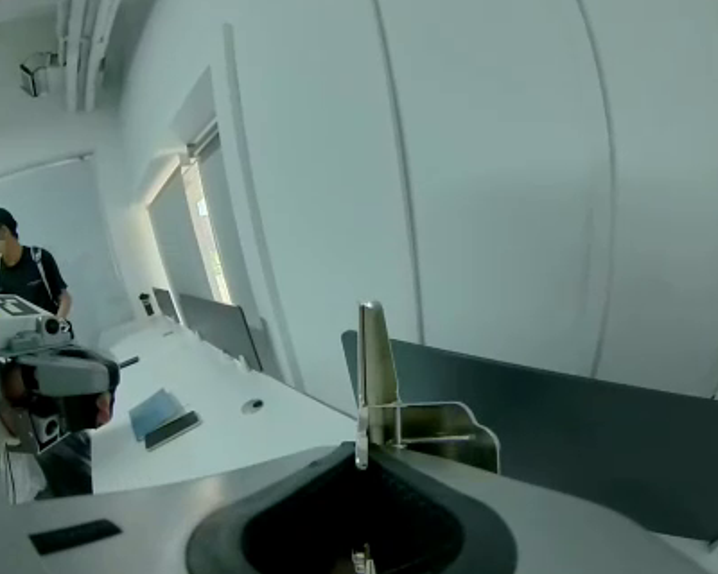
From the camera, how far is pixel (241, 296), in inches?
52 in
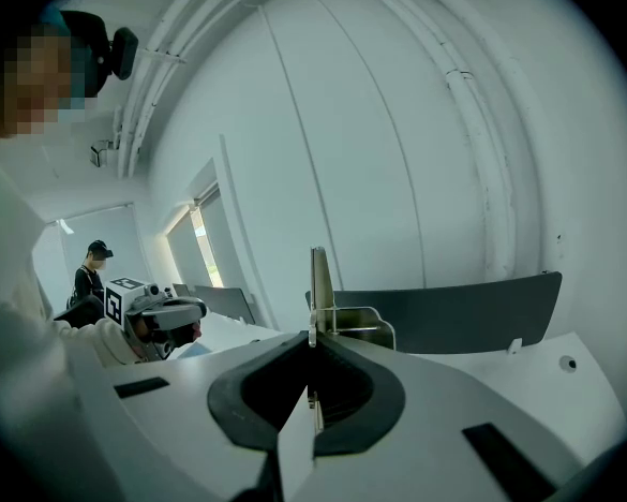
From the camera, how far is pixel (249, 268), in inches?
33 in
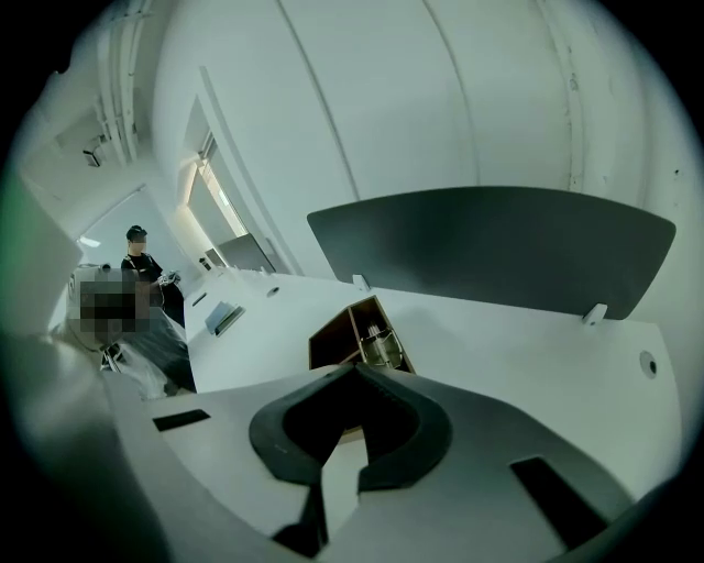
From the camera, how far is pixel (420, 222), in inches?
11 in
